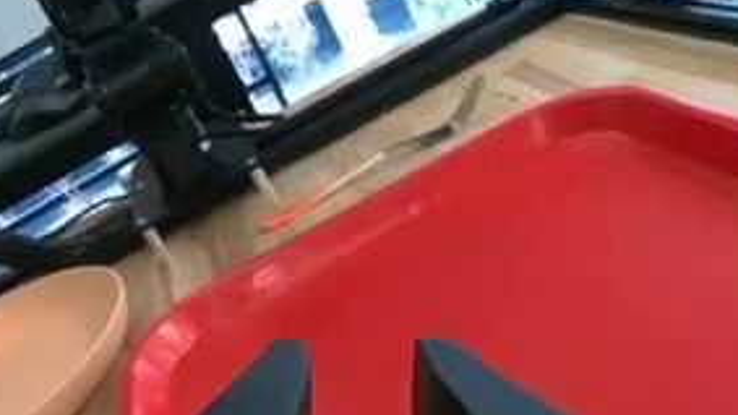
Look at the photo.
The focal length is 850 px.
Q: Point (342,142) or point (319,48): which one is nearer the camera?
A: point (342,142)
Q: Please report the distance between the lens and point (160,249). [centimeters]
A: approximately 69.3 cm
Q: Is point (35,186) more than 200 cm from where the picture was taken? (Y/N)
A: N
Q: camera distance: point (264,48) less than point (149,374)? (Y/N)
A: N
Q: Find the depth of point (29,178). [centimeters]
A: approximately 101.2 cm
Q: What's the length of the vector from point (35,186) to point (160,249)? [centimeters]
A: approximately 40.9 cm
